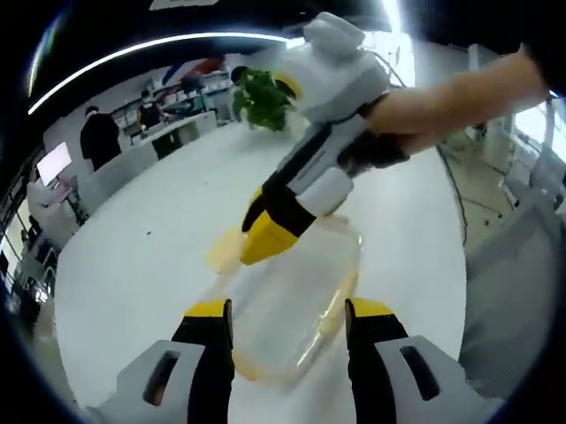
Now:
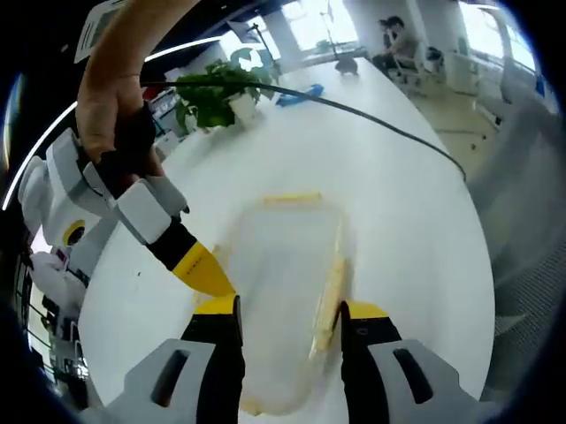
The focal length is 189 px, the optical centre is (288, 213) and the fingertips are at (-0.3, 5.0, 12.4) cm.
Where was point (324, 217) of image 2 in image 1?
[344, 241]
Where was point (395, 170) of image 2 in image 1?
[413, 220]
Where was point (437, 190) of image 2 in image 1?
[441, 248]
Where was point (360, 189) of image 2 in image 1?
[380, 227]
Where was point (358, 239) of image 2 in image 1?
[361, 270]
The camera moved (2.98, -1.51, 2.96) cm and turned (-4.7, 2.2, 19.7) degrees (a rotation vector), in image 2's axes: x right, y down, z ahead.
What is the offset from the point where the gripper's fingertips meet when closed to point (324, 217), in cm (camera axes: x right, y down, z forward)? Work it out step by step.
In image 1: (344, 241)
Lens distortion: too large to triangulate
Depth by eye ≈ 23.5 cm
Right of the camera = (x - centre x) × depth / focal length = (324 - 288) × 23.5 / 189 = 4.5 cm
Down from the camera = (y - centre y) × depth / focal length = (217 - 213) × 23.5 / 189 = 0.5 cm
Offset = (right, down, depth) - fingertips = (4.5, 0.5, 23.5) - (-0.3, 5.0, 12.4) = (4.8, -4.5, 11.1) cm
If I closed now, would that point be between the fingertips? no
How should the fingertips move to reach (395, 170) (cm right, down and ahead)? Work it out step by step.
In image 1: (413, 220)
Lens distortion: too large to triangulate
Depth by eye ≈ 23.8 cm
Right of the camera ≈ 15.7 cm
Down from the camera ≈ -6.3 cm
Offset = (right, down, depth) - fingertips = (15.7, -6.3, 23.8) - (-0.3, 5.0, 12.4) = (16.0, -11.3, 11.4) cm
If I closed now, would that point be between the fingertips? no
